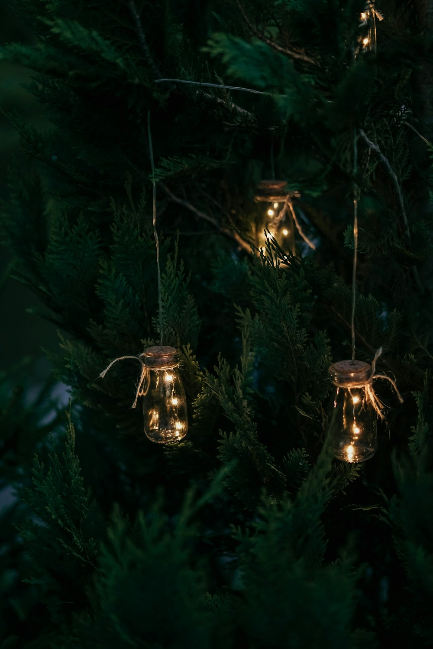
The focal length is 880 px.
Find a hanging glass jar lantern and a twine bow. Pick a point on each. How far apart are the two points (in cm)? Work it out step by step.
Hanging glass jar lantern: at (352, 412), depth ≈ 98.5 cm
Twine bow: at (371, 389), depth ≈ 97.0 cm
Difference across the image ≈ 3.3 cm
Depth difference = 98.5 - 97.0 = 1.5 cm
Straight-line distance = √(difference across the image² + depth difference²) = √(3.3² + 1.5²) = 3.6 cm
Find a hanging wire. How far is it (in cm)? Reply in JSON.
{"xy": [355, 229], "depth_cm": 95.1}
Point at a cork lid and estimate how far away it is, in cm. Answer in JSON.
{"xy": [350, 373], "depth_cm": 93.9}
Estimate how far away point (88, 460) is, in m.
1.33
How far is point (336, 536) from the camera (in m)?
1.07
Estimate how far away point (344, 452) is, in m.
0.99
